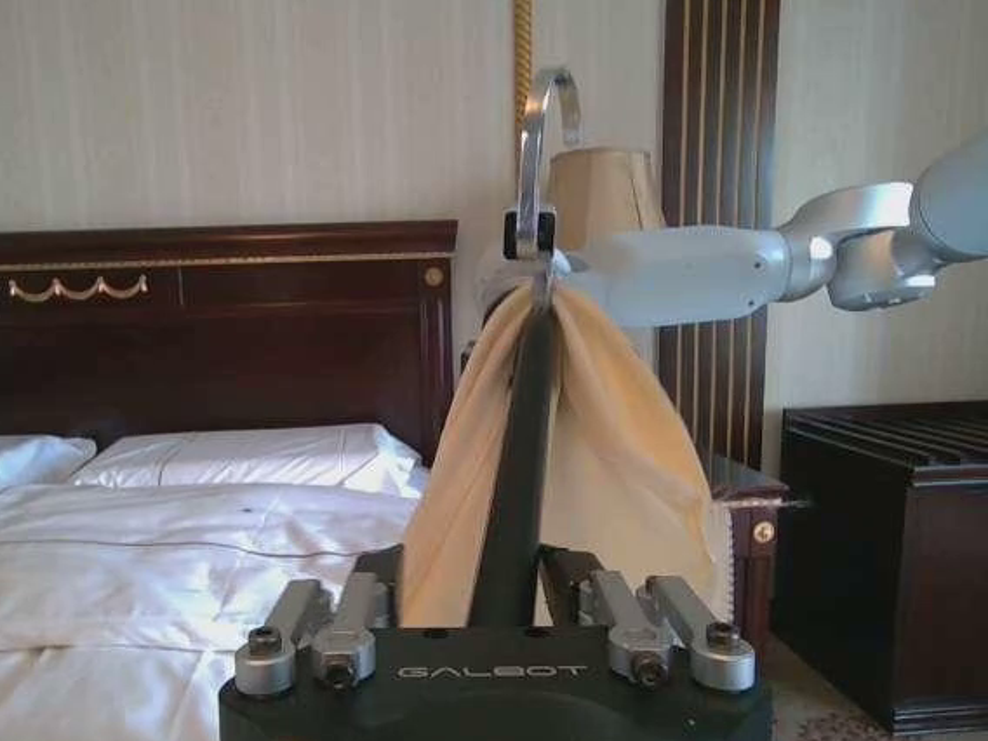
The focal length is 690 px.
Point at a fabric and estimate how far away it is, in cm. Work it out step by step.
Location: (359, 458)
Edges: (104, 451), (419, 461)
Size in the image = √((419 − 104)² + (461 − 451)²) = 315 px
True size ≈ 72.4 cm
Depth = focal length × true size / size in the image = 690 × 72.4 / 315 = 158.6 cm
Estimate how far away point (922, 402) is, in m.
1.983
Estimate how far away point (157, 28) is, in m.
1.725
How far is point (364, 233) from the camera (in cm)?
175.9
